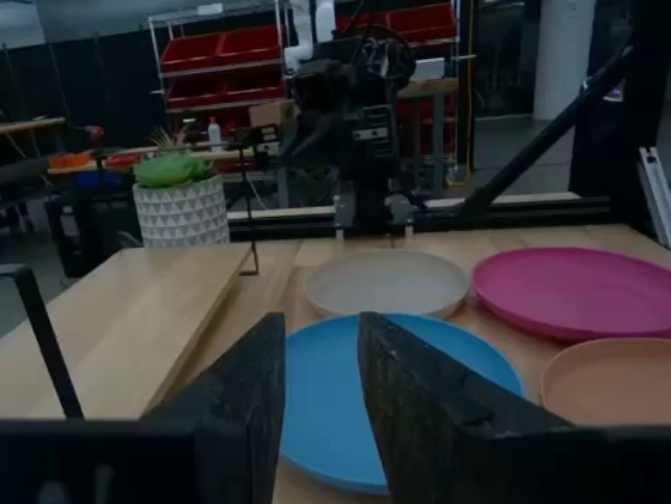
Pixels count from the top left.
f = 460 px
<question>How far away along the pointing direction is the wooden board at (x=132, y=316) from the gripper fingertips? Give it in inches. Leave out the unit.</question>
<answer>12.2</answer>
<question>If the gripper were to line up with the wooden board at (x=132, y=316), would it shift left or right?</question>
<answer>left</answer>
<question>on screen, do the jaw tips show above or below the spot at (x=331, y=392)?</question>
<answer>above</answer>
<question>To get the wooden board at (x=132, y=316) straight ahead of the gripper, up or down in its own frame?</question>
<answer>down</answer>
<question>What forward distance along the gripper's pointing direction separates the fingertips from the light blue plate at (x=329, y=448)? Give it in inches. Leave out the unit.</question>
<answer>6.0</answer>
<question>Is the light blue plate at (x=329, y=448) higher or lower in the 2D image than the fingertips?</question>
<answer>lower</answer>
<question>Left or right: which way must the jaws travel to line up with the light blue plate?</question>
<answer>right</answer>
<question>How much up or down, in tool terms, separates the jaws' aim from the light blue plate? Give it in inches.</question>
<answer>6.9 down</answer>
